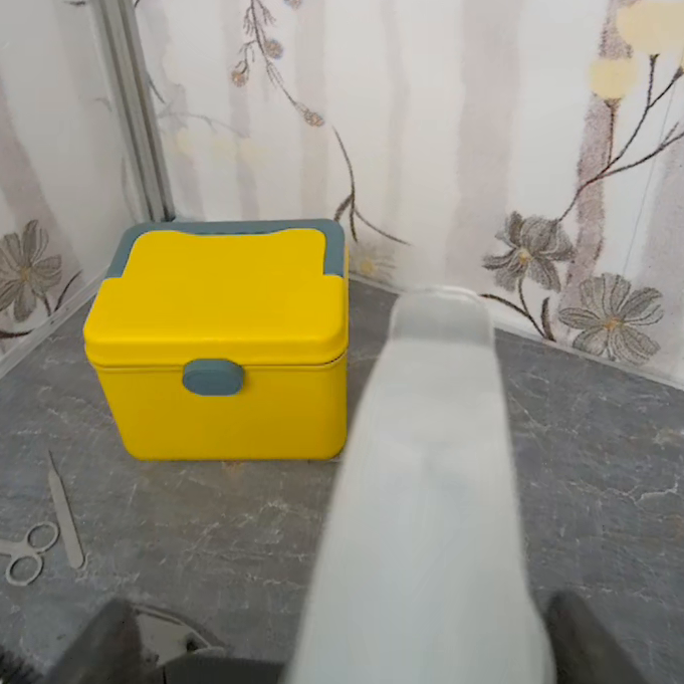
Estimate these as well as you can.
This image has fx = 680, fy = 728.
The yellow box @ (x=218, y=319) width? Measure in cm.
Roughly 20.9 centimeters
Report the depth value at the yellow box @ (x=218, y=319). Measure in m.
Roughly 0.552 meters
